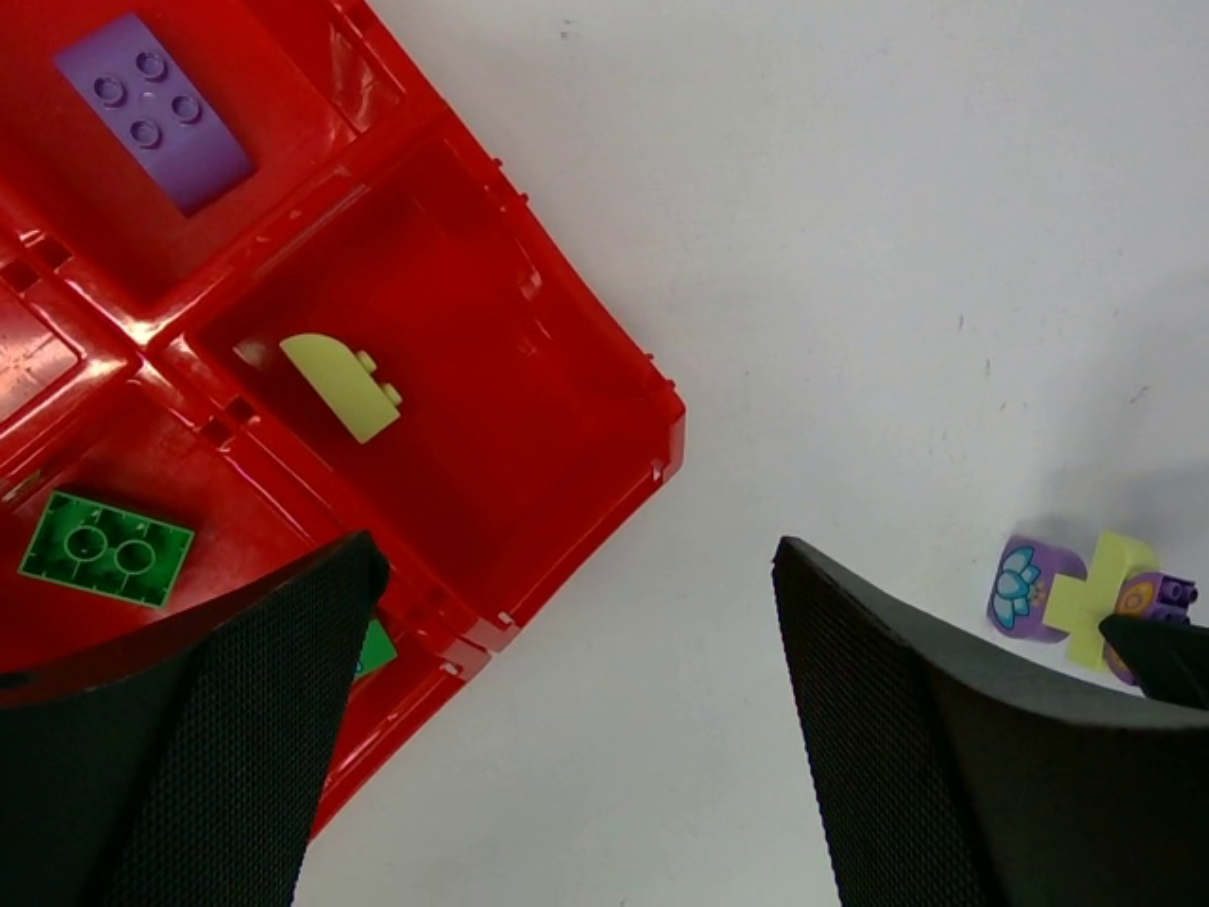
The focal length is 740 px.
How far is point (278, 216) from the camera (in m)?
0.219
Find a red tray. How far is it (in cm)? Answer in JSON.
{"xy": [514, 424], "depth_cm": 33.6}
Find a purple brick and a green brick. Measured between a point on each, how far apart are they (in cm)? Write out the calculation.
Purple brick: at (133, 84), depth ≈ 24.7 cm
Green brick: at (89, 547), depth ≈ 26.3 cm
Gap across the image ≈ 16.0 cm
Depth gap = 26.3 - 24.7 = 1.6 cm
Total distance = √(gap across the image² + depth gap²) = √(16.0² + 1.6²) = 16.1 cm
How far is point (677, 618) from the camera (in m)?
0.388
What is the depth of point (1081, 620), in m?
0.432
